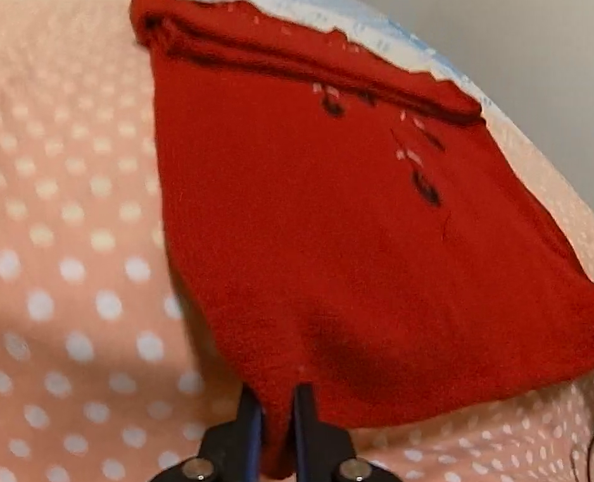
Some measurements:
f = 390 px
**Is the gap between the camera and the point at 453,118 smaller than 20 cm?
A) Yes
B) No**
B) No

**How far away from the viewer does the point at 301,119 sit?
A) 23.9 cm
B) 34.6 cm**
A) 23.9 cm

**Would you say the point at 96,456 is behind the point at 459,21, depth-wise, from the camera's view?
A) Yes
B) No**
B) No

**How far off is the point at 228,399 from whoever took this picture?
A) 12.1 cm
B) 17.4 cm**
A) 12.1 cm

**Report the depth value at the point at 248,234.
A) 3.5 cm
B) 15.7 cm
C) 7.4 cm**
B) 15.7 cm

**What is the distance between the camera and the point at 380,162?
A) 24.3 cm
B) 14.7 cm**
A) 24.3 cm

**Any idea how far the point at 380,162 is from the point at 453,118?
A) 9.6 cm
B) 20.2 cm**
B) 20.2 cm

